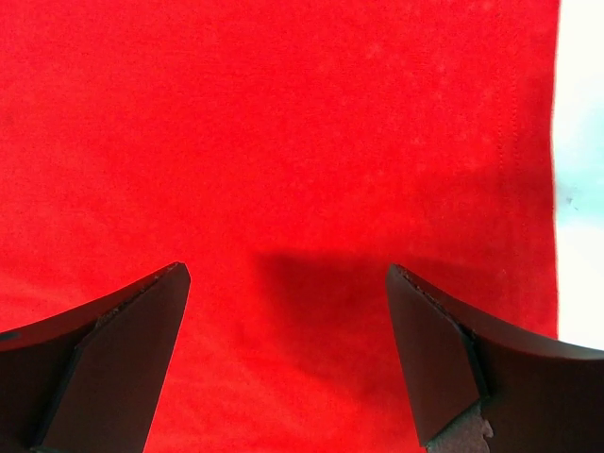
Tell me which of the surface at (239, 161) and the surface at (428, 364) is more distant from the lens. Use a full sentence.
Given the surface at (239, 161) and the surface at (428, 364), the farther one from the lens is the surface at (239, 161).
Tell me which of the surface at (137, 427) and the surface at (461, 53) is more distant from the lens. Use a full sentence.
Given the surface at (137, 427) and the surface at (461, 53), the farther one from the lens is the surface at (461, 53).
Tell me which of the surface at (194, 318) and the surface at (401, 285) is more distant from the lens. Use a full sentence.
Given the surface at (194, 318) and the surface at (401, 285), the farther one from the lens is the surface at (194, 318).
Tell me the distance between the camera and the surface at (65, 188). Use centimetres. Use a full sentence.
From the viewpoint of this photo, the surface at (65, 188) is 19.4cm away.
Please compute the straight-line distance between the surface at (65, 188) and the surface at (137, 427). Use centimetres. Use a full sentence.
Measured in 3D, the distance from the surface at (65, 188) to the surface at (137, 427) is 14.2cm.
Let me check the distance from the surface at (239, 161) to the surface at (461, 53). Use centimetres. Tell me briefly.
Straight-line distance, the surface at (239, 161) to the surface at (461, 53): 10.7cm.
Estimate the true distance between the surface at (401, 285) and the surface at (428, 364). Use centimetres. Use a full sentence.
Measured in 3D, the distance from the surface at (401, 285) to the surface at (428, 364) is 3.3cm.
